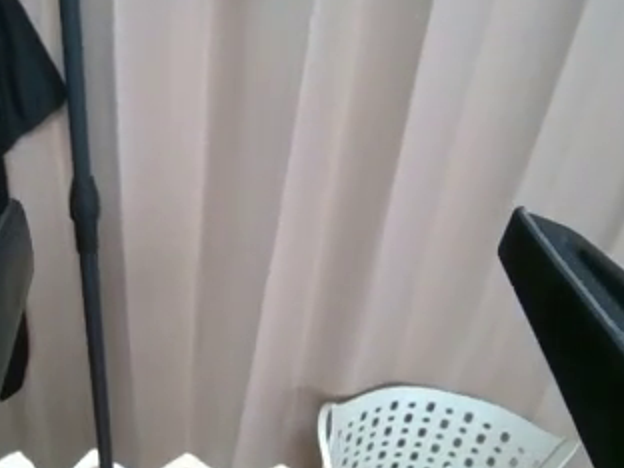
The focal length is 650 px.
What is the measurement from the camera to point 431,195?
955 mm

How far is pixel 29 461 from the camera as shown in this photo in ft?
3.98

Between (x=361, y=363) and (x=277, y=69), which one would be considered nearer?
(x=277, y=69)

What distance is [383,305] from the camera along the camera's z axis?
1.06 m

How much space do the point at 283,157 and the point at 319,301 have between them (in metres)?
0.28

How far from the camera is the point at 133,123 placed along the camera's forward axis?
0.83 meters

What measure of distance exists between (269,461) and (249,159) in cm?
67.9

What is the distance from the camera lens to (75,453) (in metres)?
1.22

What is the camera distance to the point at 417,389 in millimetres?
1190

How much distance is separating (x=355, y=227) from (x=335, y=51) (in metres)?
0.27

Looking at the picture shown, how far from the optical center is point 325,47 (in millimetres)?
811

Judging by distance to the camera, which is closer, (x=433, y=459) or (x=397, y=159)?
(x=397, y=159)

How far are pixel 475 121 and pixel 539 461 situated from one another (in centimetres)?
63.7

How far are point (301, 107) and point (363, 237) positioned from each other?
23.0cm

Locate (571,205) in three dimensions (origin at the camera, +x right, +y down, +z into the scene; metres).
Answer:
(0.368, -0.041, 0.992)

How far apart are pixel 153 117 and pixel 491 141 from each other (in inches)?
18.03

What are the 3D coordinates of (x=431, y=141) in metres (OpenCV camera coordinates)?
(0.155, -0.124, 0.901)

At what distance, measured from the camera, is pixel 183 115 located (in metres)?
0.89

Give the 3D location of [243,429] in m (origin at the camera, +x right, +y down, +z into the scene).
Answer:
(-0.131, 0.364, 1.182)

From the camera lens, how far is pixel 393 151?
90.1 cm
